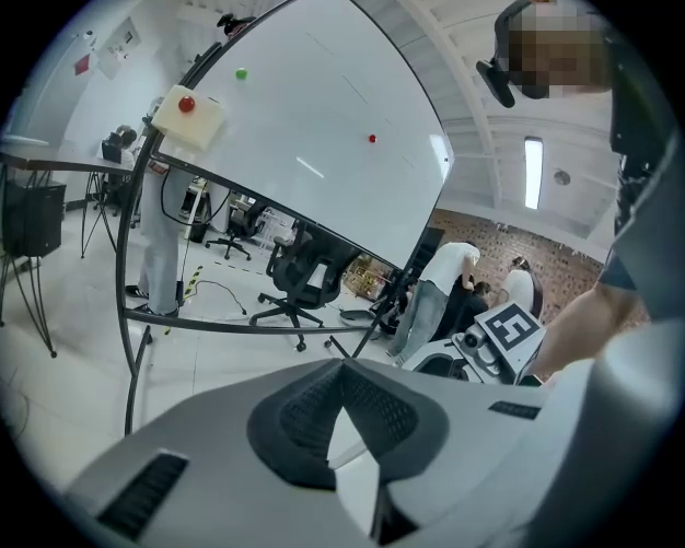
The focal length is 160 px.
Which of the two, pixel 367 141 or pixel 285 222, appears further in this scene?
pixel 285 222

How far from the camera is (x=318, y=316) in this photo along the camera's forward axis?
1902 mm

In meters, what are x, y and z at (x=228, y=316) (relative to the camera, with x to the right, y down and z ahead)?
(-0.893, 0.334, 1.121)

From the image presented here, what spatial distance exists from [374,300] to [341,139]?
10.543 ft

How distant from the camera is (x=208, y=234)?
2.306 meters

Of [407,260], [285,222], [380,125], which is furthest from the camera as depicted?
[285,222]

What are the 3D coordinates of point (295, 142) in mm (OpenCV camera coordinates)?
(-132, -376, 390)

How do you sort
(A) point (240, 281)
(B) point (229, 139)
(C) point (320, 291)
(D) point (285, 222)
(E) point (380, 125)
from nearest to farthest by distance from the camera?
(B) point (229, 139)
(E) point (380, 125)
(C) point (320, 291)
(A) point (240, 281)
(D) point (285, 222)

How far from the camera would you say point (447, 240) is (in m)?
3.094

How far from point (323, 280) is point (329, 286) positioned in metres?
0.146

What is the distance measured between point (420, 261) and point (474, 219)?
1606 mm

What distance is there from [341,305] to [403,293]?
0.954m

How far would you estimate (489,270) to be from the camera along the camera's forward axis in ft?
7.851

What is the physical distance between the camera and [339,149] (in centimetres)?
47.2

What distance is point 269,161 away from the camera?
37.6cm

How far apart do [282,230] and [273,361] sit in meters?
2.910

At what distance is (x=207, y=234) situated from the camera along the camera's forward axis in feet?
7.551

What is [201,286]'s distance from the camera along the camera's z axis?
1.248 m

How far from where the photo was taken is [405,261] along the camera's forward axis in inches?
40.49

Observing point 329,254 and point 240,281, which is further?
point 240,281

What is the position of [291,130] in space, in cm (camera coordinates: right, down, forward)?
(-14.2, -40.2, 36.6)

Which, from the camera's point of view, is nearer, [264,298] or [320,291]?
[320,291]

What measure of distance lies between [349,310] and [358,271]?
1.510 m
